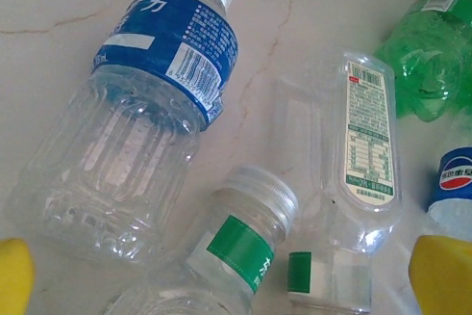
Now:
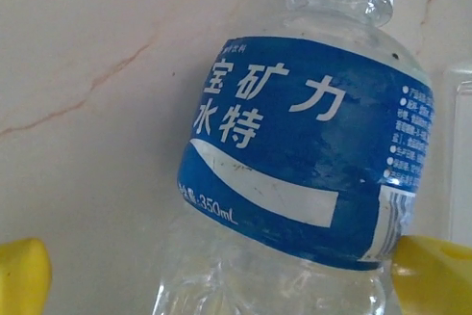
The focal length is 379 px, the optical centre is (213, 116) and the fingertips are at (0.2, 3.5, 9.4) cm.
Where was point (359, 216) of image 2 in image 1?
[164, 49]
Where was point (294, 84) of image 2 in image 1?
[145, 2]
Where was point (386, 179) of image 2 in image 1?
[185, 40]
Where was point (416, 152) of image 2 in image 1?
[207, 36]
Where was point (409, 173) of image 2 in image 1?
[201, 44]
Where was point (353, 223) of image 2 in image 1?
[160, 50]
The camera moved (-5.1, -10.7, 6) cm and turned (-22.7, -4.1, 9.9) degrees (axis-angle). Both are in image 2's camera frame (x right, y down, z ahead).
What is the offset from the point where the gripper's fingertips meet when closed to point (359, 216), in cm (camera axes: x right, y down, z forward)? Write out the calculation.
Same point in image 1: (164, 49)
Lens distortion: small
Without the rotation = (164, 49) rotated by (22.7, 4.1, -9.9) degrees = (159, -116)
Shift in y = -116 − 216 = -332 px
Pixels from centre = -116 − 116 = -232 px
Depth = (focal length × move down − pixels from centre × move ahead) / shift = (379 × (-10.7) − (-232) × 6) / (-332) = (-4055.3 − (-1392)) / (-332) = -2663.3 / (-332) = 8.0 cm
Right of the camera = (x − centre x) × depth / focal length = (359 − 213) × 8.0 / 379 = 3.1 cm
Down from the camera = (y − centre y) × depth / focal length = (216 − 116) × 8.0 / 379 = 2.1 cm
Offset = (right, down, depth) − fingertips = (3.1, 2.1, 8.0) − (0.2, 3.5, 9.4) = (2.9, -1.4, -1.4) cm
If I closed now, would that point be between the fingertips? maybe
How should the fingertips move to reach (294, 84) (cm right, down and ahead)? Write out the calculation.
Same point in image 1: (145, 2)
Lens distortion: small
Without the rotation = (145, 2) rotated by (22.7, 4.1, -9.9) degrees = (123, -176)
Shift in y = -176 − 84 = -260 px
Pixels from centre = -176 − 116 = -292 px
Depth = (focal length × move down − pixels from centre × move ahead) / shift = (379 × (-10.7) − (-292) × 6) / (-260) = (-4055.3 − (-1752)) / (-260) = -2303.3 / (-260) = 8.9 cm
Right of the camera = (x − centre x) × depth / focal length = (294 − 213) × 8.9 / 379 = 1.9 cm
Down from the camera = (y − centre y) × depth / focal length = (84 − 116) × 8.9 / 379 = -0.8 cm
Offset = (right, down, depth) − fingertips = (1.9, -0.8, 8.9) − (0.2, 3.5, 9.4) = (1.7, -4.3, -0.5) cm
If I closed now, would that point be between the fingertips? no
